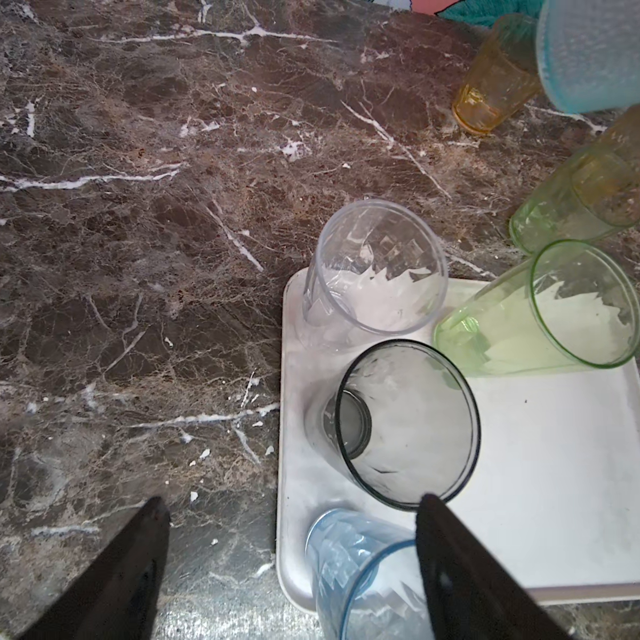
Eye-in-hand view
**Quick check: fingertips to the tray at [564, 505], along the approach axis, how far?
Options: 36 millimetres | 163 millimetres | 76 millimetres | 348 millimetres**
163 millimetres

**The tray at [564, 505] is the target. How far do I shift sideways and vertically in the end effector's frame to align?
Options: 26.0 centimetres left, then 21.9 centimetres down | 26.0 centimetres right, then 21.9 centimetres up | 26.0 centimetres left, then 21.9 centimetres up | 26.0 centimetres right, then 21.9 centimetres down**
26.0 centimetres right, then 21.9 centimetres down

